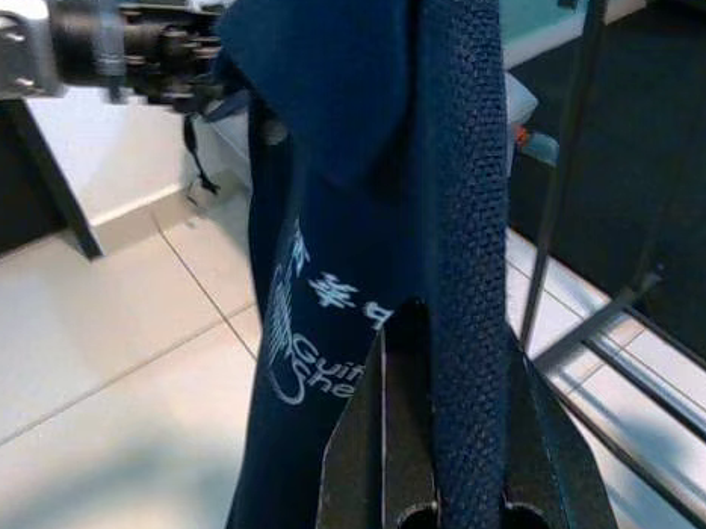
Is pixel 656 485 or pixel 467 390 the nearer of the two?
pixel 467 390

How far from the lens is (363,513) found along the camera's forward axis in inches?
2.52

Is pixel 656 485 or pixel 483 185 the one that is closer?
pixel 483 185

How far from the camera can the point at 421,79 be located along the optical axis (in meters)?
0.07

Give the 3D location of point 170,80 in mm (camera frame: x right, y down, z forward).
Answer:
(-100, -101, 336)

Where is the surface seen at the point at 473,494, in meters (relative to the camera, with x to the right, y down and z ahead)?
(0.013, 0.025, 0.066)

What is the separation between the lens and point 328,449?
0.07m

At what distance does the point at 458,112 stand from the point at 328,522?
0.152 ft

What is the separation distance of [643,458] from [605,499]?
1.02 m

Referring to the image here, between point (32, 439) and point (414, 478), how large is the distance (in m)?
1.22

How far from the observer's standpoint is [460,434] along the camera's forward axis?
68 mm

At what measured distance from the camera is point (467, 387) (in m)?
0.07

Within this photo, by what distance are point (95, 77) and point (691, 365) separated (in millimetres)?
1072

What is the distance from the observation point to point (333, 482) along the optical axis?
0.07 m

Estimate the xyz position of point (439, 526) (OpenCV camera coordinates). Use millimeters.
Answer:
(9, 28, 67)

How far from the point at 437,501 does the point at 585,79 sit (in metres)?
0.66

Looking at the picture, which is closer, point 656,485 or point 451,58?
point 451,58

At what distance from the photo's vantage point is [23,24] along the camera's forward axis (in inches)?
12.12

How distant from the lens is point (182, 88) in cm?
33.8

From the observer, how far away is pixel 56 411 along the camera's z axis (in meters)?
1.14
